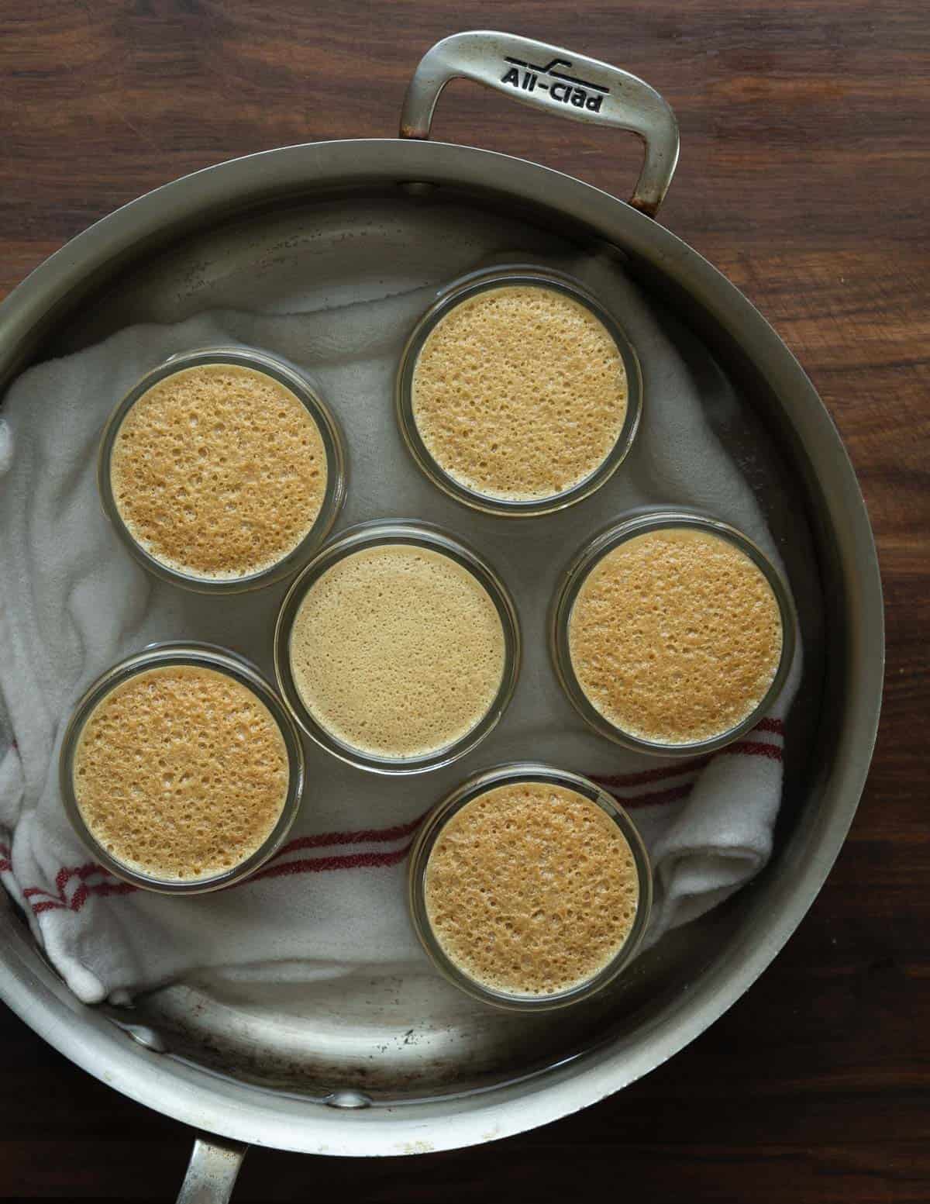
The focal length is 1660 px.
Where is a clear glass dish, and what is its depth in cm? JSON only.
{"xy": [370, 541], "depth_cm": 54.4}
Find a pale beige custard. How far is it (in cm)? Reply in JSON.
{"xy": [676, 636], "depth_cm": 54.2}
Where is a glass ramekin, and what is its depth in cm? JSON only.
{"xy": [328, 448], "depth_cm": 54.1}
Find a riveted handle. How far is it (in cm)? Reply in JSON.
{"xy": [552, 94], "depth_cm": 50.2}
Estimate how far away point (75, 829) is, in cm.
54.2
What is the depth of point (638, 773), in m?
0.555
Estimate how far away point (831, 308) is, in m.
0.562
